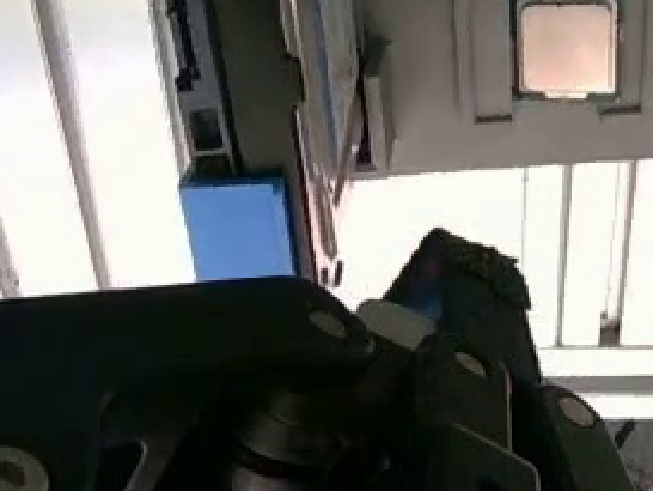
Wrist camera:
Query: Which one is farther, camera-wise: the spot at (226, 235) or the spot at (65, 408)?
Result: The spot at (226, 235)
Query: What is the Euclidean distance between the spot at (226, 235) and the spot at (65, 408)?
Result: 11.0 centimetres
Query: What is the distance between the camera and the spot at (37, 221)?
Result: 37.8 centimetres
Query: the depth at the spot at (441, 461)?
Result: 9.1 centimetres
Query: What is the distance between the camera and the spot at (441, 439)?
Result: 9.4 centimetres
Query: If I'm looking through this camera, how far away is the spot at (307, 156)?
Result: 19.0 centimetres
Query: quick q: the spot at (190, 307) under 6.4 centimetres from the cam?
Result: No
Query: Distance, the spot at (190, 307) to the spot at (307, 156)?
Result: 9.0 centimetres
